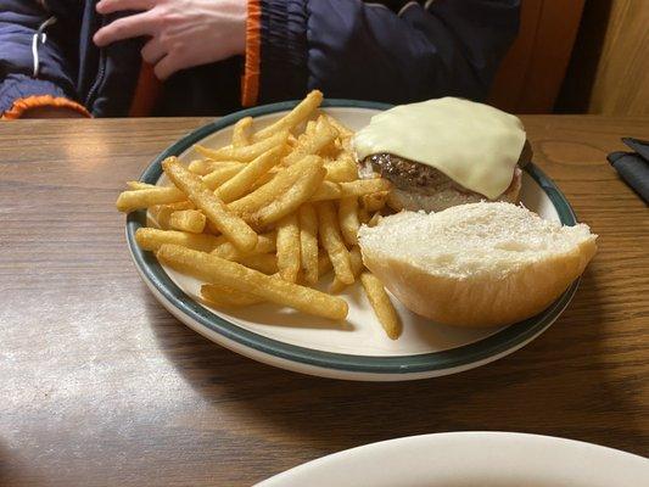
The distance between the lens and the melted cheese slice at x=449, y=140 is 63.6 cm.
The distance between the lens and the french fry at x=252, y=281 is 55.4 cm.
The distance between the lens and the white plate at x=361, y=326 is 57.0 cm.
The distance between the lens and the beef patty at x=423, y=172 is 63.1 cm.
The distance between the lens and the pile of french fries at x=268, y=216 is 59.1 cm.
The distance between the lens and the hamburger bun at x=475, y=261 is 53.1 cm.
